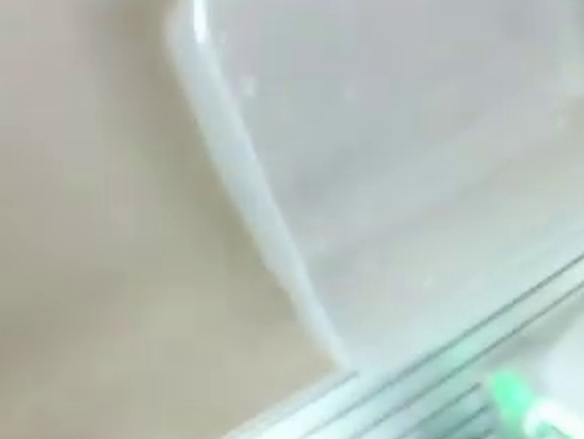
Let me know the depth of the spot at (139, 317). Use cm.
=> 38.6 cm.
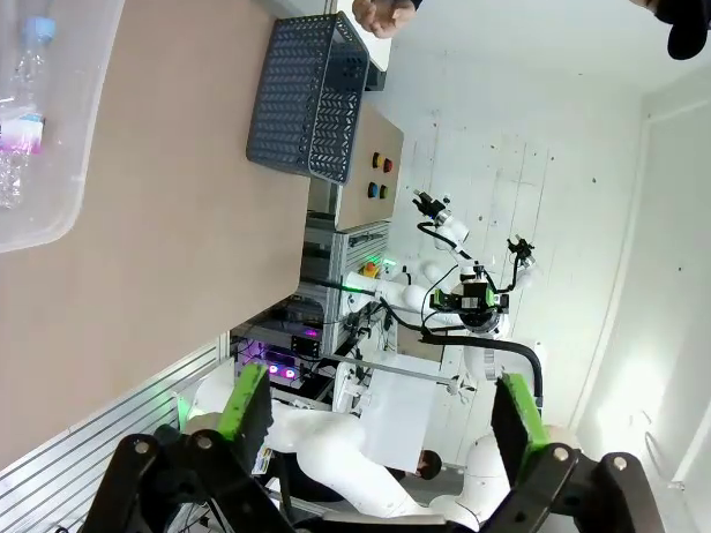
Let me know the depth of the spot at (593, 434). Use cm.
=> 312.3 cm.
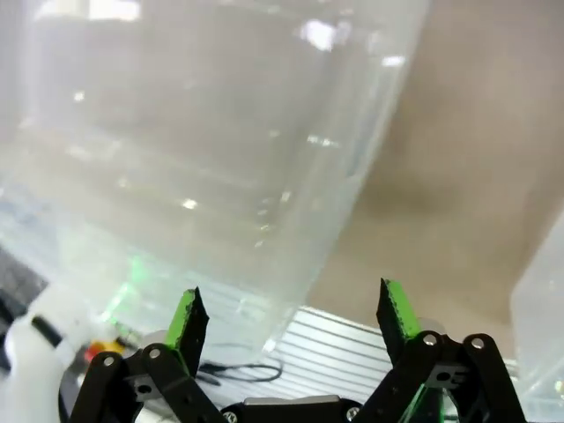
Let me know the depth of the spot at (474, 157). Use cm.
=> 16.3 cm.
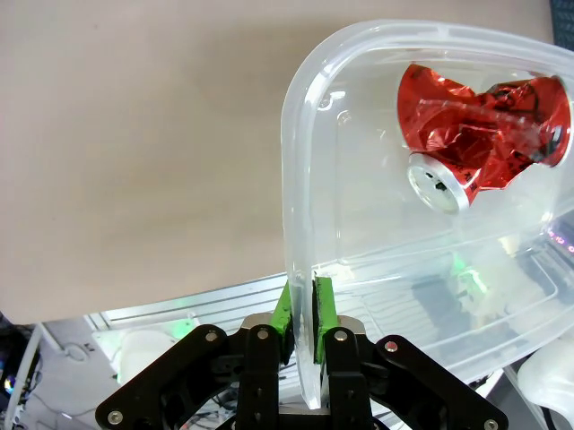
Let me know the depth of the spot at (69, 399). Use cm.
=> 180.4 cm.
